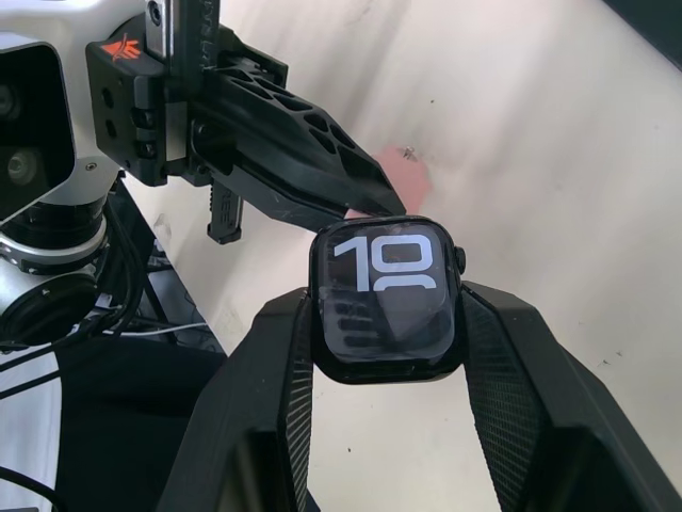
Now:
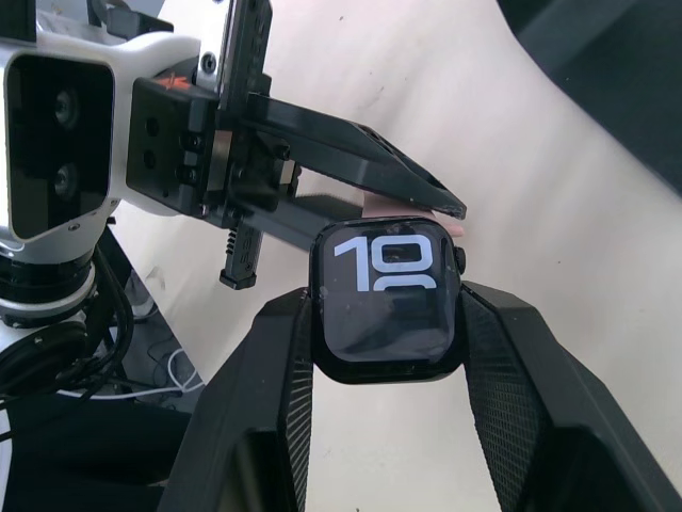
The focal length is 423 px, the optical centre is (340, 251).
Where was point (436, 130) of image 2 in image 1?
[432, 44]
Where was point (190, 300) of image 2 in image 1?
[193, 247]
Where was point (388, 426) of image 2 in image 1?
hidden
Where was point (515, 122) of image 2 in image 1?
[521, 25]
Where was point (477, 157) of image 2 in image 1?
[477, 72]
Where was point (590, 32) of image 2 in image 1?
out of view
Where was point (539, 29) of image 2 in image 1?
out of view
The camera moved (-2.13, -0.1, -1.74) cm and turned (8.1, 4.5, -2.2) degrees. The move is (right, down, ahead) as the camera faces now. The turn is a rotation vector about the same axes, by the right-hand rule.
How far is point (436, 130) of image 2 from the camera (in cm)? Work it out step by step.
Same point in image 1: (432, 44)
Lens distortion: small
Corrected for the turn = (432, 44) rotated by (-8.1, -4.5, 2.2) degrees = (400, 119)
Parallax in x = 400 - 436 = -36 px
Pixels from centre = 400 - 340 = 60 px
Depth = (focal length · move right - pixels from centre · move ahead) / parallax = (423 · (-2.13) - 60 · (-1.74)) / (-36) = (-900.99 - (-104.4)) / (-36) = -796.59 / (-36) = 22.1 cm
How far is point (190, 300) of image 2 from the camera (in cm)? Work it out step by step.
Same point in image 1: (193, 247)
Lens distortion: small
Corrected for the turn = (193, 247) rotated by (-8.1, -4.5, 2.2) degrees = (152, 301)
Parallax in x = 152 - 190 = -38 px
Pixels from centre = 152 - 340 = -188 px
Depth = (focal length · move right - pixels from centre · move ahead) / parallax = (423 · (-2.13) - (-188) · (-1.74)) / (-38) = (-900.99 - 327.12) / (-38) = -1228.11 / (-38) = 32.3 cm
